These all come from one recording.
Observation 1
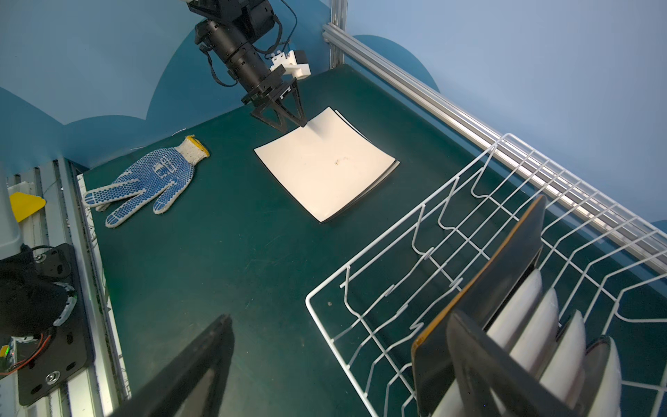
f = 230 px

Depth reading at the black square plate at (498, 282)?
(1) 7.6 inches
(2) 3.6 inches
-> (1)
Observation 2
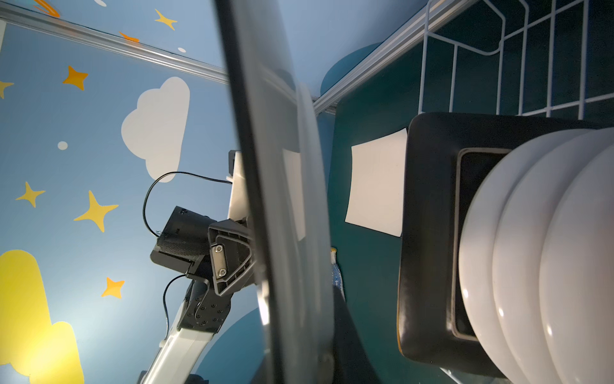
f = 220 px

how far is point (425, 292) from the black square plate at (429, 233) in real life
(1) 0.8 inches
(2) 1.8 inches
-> (2)
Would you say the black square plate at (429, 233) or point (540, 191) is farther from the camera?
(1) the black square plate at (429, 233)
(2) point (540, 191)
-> (1)
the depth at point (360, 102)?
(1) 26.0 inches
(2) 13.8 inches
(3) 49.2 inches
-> (1)
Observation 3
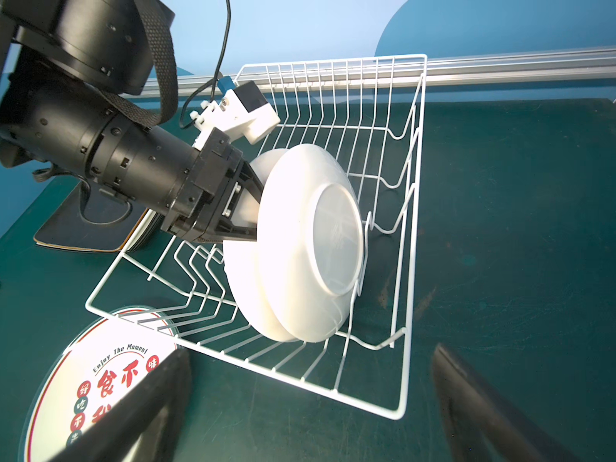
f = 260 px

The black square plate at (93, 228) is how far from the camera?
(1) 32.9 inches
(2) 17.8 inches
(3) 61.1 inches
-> (2)
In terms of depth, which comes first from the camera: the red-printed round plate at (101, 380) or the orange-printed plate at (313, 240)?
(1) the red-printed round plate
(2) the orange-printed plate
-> (2)
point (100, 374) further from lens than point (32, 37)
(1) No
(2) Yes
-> (2)
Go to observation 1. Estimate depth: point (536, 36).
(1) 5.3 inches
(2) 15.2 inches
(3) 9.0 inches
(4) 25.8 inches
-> (2)
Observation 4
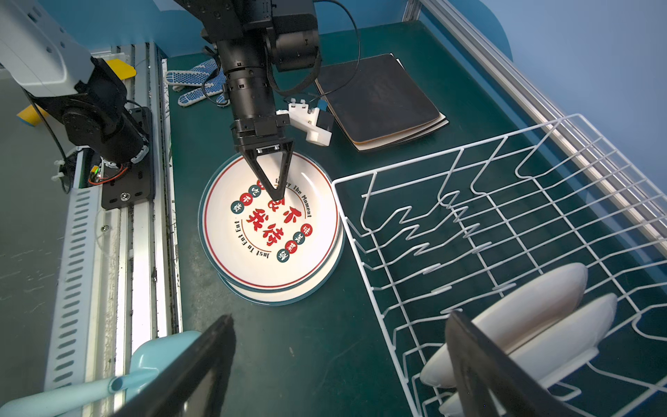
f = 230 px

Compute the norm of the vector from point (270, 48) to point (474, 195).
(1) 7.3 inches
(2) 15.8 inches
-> (2)
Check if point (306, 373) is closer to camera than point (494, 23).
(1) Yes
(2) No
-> (1)
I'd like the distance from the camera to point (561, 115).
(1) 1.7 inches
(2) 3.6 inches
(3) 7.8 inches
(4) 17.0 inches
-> (4)
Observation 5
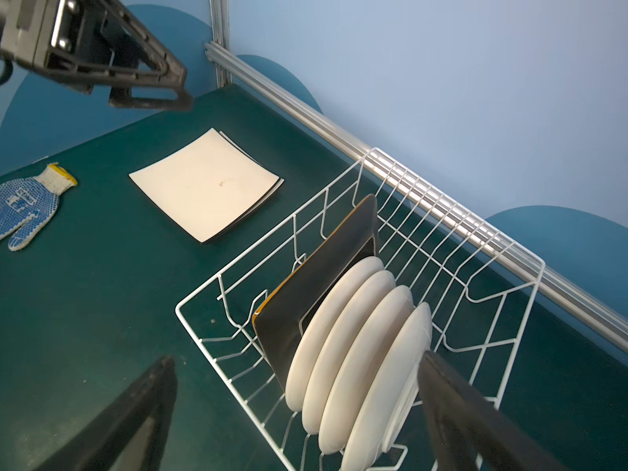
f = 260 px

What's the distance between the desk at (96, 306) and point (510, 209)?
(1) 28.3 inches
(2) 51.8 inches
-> (1)
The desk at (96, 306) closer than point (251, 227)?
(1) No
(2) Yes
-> (2)
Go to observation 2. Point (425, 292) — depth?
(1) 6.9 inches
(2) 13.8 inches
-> (1)
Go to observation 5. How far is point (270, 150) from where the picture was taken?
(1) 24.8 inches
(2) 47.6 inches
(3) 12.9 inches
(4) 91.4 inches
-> (1)
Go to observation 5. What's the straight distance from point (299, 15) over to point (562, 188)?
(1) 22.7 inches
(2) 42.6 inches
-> (1)
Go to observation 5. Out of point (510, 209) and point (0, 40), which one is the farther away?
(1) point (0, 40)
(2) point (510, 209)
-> (2)
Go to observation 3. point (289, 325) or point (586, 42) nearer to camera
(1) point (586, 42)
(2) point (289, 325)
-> (2)
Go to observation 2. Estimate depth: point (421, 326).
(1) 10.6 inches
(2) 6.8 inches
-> (2)
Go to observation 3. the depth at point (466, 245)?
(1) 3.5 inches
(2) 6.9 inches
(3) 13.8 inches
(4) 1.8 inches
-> (3)
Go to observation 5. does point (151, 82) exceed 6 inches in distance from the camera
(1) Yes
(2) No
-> (1)
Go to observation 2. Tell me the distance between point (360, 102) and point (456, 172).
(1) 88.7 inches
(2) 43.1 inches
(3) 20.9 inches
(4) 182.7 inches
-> (3)
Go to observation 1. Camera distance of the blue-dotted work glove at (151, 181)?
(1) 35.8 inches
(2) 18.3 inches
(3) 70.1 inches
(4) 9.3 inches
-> (2)
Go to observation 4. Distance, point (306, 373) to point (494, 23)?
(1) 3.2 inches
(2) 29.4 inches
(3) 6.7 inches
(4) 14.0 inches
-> (2)
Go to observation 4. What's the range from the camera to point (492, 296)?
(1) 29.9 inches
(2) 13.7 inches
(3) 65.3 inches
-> (2)
